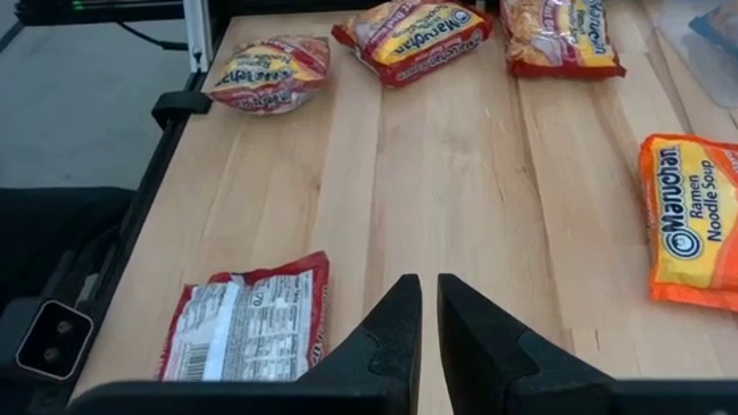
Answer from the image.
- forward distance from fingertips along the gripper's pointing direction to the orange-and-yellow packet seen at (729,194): 191 mm
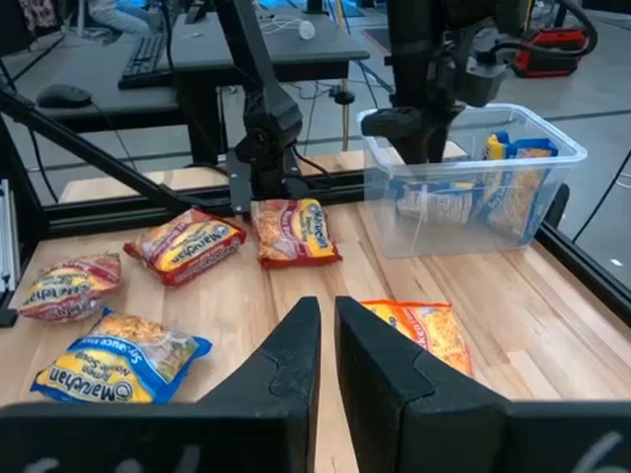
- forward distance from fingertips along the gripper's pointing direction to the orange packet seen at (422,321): 299 mm
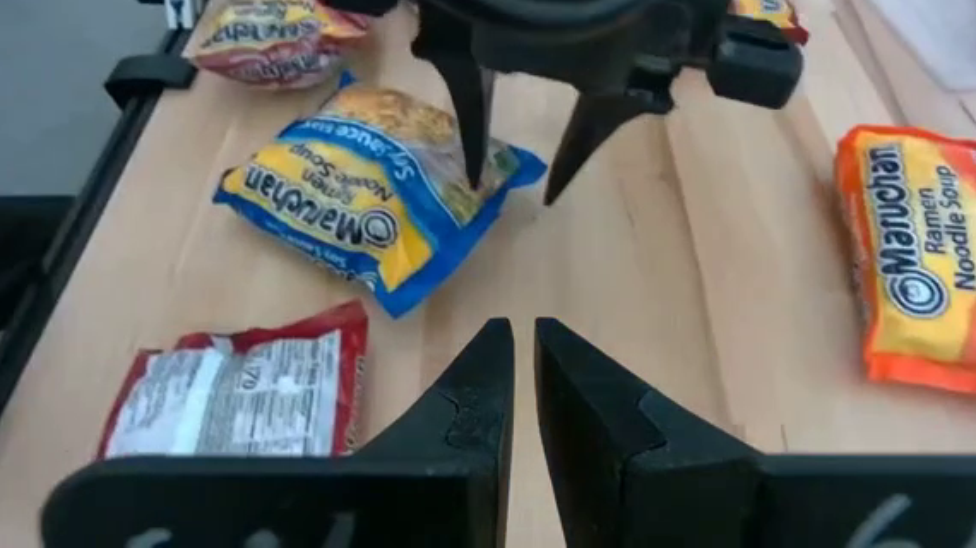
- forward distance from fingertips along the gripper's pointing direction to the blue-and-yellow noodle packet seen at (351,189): 168 mm
